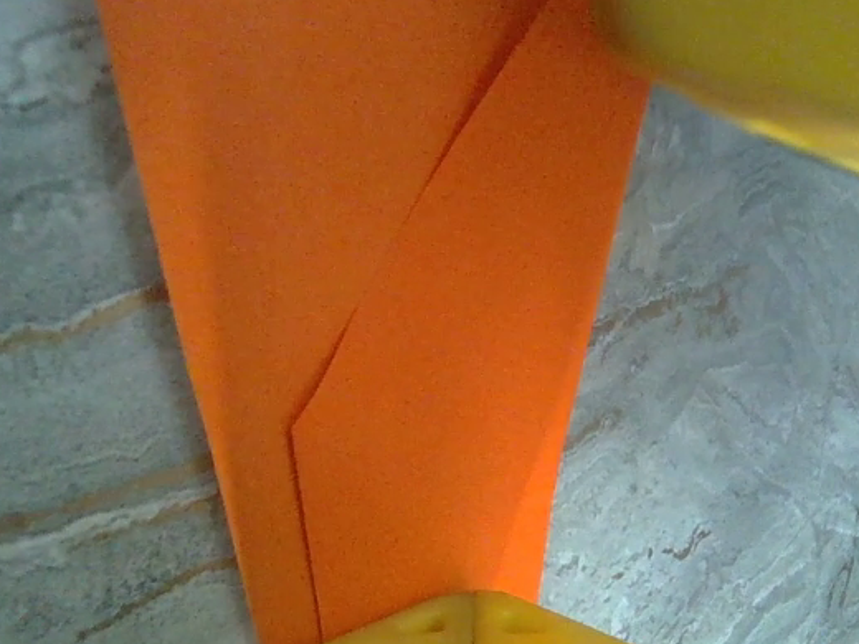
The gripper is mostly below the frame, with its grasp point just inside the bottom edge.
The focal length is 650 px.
Question: Quick one: fingertip distance to the partly orange paper sheet near (294, 116) (centimeters)? Leave out the unit.
Answer: 7.1

